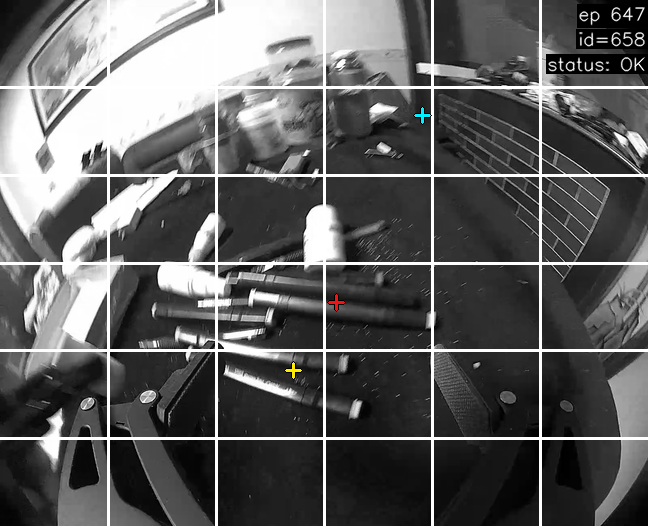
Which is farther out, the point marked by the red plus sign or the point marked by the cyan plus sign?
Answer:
The point marked by the cyan plus sign
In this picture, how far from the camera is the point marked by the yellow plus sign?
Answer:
17.1 cm
